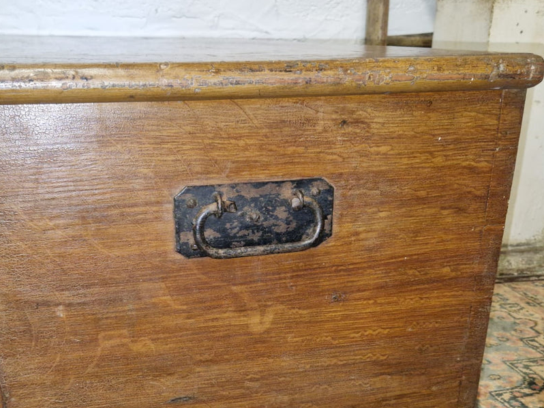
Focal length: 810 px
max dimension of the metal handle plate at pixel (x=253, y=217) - 11.9cm
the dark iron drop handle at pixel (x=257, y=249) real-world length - 9.8cm
